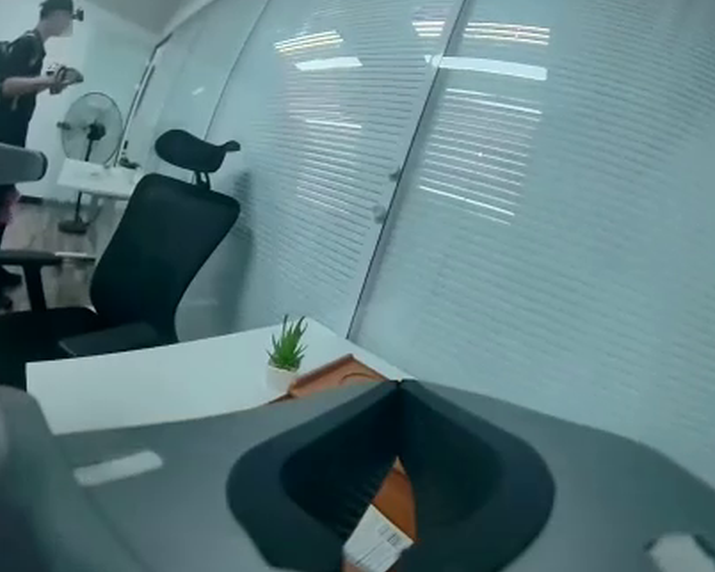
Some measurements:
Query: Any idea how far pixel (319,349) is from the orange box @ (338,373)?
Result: Approx. 230 mm.
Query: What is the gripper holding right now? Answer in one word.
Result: Nothing
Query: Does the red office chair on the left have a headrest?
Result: Yes, but the chair is black.
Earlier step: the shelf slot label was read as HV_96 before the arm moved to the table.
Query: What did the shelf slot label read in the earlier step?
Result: The shelf slot label read HV_96.
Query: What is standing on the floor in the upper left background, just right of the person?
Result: A pedestal fan
